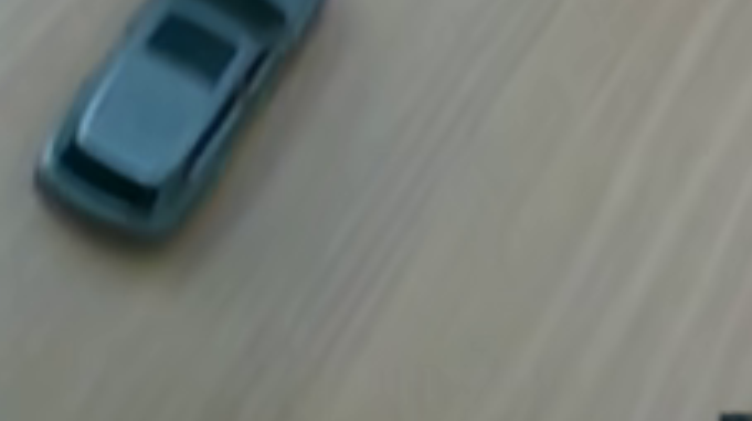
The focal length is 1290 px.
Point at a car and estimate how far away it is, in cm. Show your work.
Location: (147, 134)
Edges: (124, 34), (249, 115)
Apparent size = √((249 − 124)² + (115 − 34)²) = 149 px
Real size ≈ 2.4 cm
Distance from the camera = focal length × real size / apparent size = 1290 × 2.4 / 149 = 20.8 cm
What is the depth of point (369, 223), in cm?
23.2
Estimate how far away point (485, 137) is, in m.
0.246
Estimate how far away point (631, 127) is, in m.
0.255
